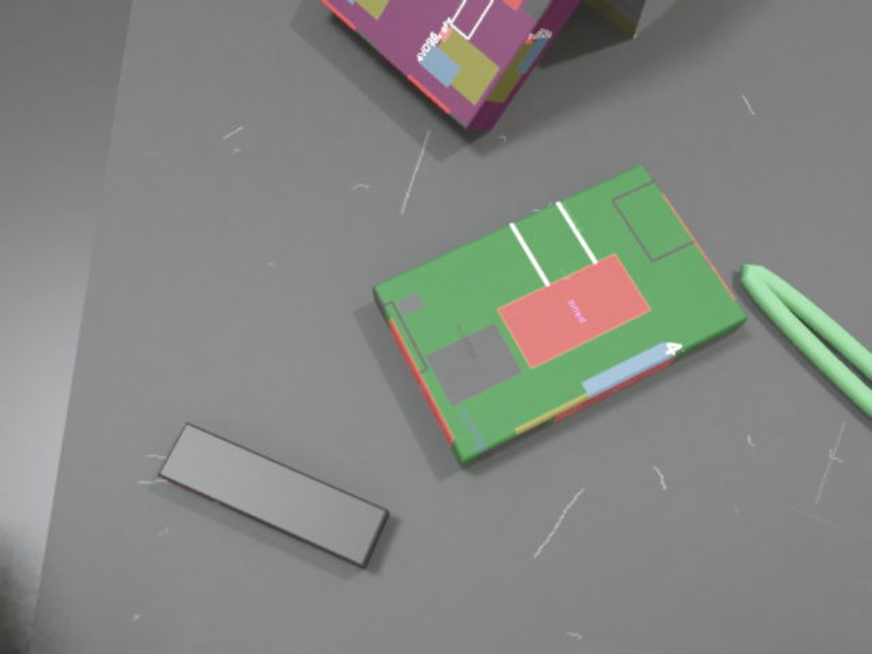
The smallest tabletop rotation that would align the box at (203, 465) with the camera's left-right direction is 23 degrees.
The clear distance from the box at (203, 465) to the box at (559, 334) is 1.0 inches.
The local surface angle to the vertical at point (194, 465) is 90 degrees.
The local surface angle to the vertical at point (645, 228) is 90 degrees.
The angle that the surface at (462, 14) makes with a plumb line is 47 degrees.
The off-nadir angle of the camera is 21 degrees.
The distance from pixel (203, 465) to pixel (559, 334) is 4.7 inches.
